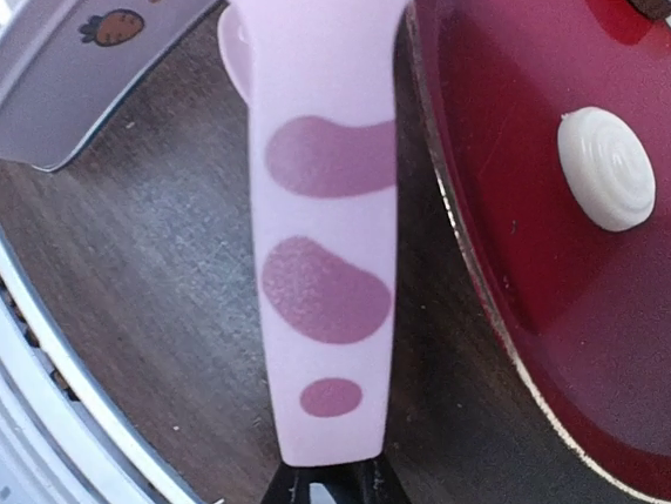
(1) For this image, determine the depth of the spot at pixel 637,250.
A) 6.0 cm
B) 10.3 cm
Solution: B)
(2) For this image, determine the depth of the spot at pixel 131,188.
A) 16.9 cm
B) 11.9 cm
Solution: B)
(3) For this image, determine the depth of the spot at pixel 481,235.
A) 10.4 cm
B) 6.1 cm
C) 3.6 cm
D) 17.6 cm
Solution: A)
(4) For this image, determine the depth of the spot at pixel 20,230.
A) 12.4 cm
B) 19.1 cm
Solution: A)
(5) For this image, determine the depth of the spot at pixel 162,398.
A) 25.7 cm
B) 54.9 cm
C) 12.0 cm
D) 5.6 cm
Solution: C)
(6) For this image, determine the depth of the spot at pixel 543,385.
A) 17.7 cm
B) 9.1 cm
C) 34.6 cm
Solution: B)
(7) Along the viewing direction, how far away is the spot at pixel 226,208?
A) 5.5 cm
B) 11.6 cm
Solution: B)
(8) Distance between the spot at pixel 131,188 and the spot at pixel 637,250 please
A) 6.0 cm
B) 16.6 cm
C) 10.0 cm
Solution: B)
